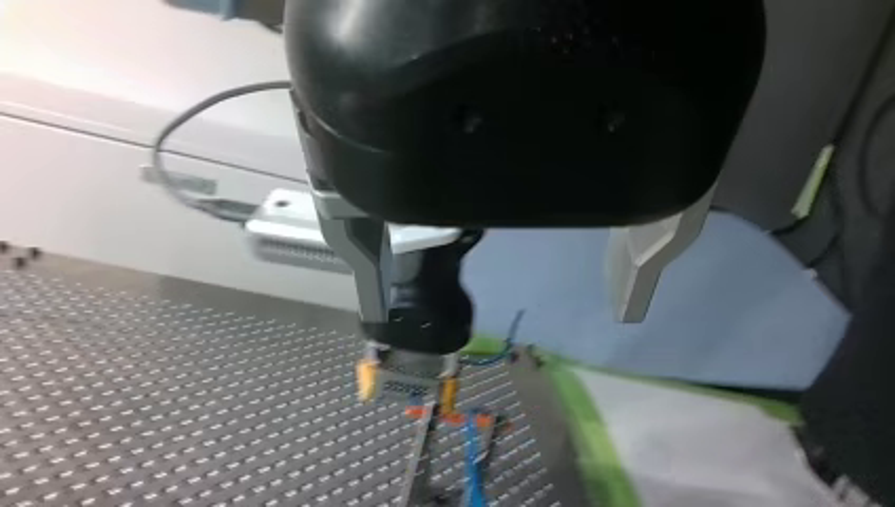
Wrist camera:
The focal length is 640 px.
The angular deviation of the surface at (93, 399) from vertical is 90 deg.
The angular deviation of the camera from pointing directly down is 73 deg.
